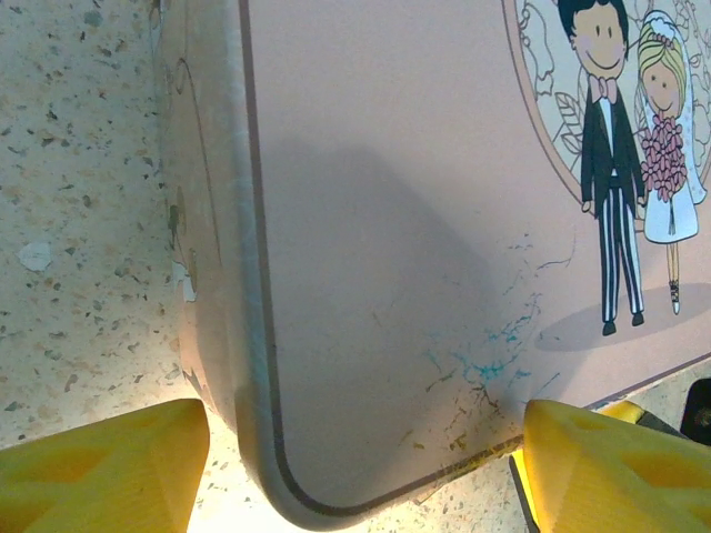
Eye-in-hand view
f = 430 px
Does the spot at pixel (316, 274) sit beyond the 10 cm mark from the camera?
No
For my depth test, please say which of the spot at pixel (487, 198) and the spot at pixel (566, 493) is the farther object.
spot at pixel (487, 198)
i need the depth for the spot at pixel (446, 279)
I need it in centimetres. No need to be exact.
9
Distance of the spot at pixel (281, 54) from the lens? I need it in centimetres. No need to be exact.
7
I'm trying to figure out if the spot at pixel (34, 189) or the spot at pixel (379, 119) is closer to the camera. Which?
spot at pixel (379, 119)
